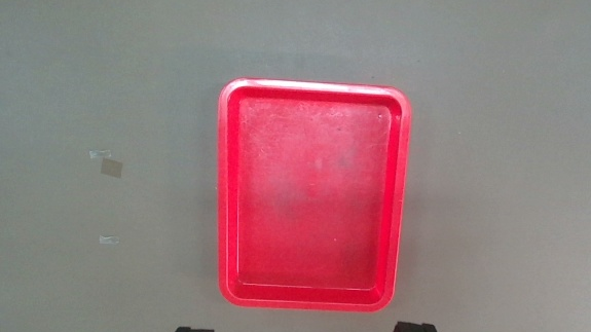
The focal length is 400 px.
[request] Width across the red tray at (314, 153), please. In centimetres, please. Number only.
[reply] 26.3
[request] How far away does the red tray at (314, 153) sit from the point where this was shot (centimetres)? Number only.
[reply] 58.2
